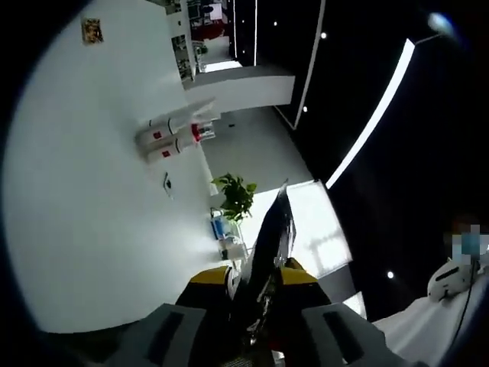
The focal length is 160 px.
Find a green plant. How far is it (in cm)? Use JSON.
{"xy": [237, 206], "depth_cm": 123.2}
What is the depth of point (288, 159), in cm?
316.0
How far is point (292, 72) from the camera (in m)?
2.418
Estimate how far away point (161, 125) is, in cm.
25.9
